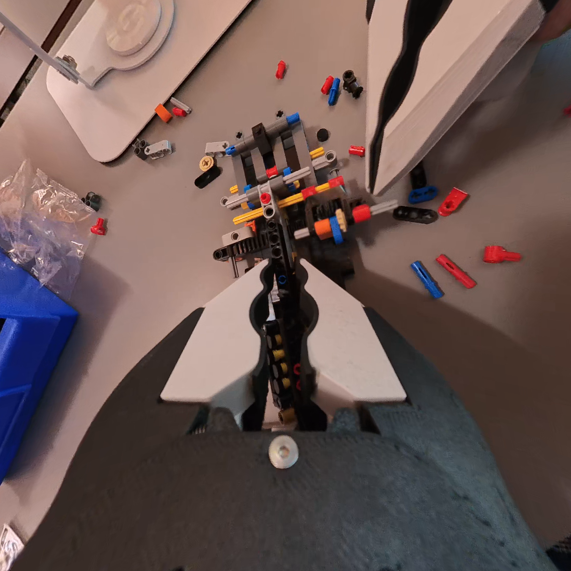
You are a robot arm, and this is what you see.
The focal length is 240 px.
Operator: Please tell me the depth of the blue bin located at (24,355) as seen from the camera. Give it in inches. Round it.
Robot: 7 in
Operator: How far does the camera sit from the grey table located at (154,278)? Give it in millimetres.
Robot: 202 mm
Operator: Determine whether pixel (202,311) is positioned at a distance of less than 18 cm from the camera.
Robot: yes
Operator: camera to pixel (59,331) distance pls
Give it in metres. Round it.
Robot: 0.21 m
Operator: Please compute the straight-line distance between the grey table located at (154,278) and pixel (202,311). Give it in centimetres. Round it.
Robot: 14 cm
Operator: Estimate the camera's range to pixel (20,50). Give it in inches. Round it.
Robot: 11 in
